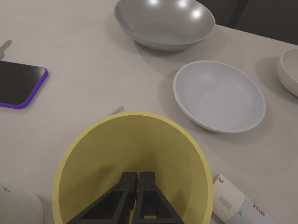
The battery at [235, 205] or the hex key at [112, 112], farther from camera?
the hex key
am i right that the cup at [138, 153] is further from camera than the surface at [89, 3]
nope
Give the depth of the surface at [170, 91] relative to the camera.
26.9 cm
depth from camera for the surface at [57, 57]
28.9 cm
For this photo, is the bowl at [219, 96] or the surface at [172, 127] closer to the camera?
the surface at [172, 127]
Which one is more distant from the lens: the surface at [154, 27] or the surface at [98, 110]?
the surface at [154, 27]
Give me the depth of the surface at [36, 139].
20.8 cm
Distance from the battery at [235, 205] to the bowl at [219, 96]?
15.6 cm
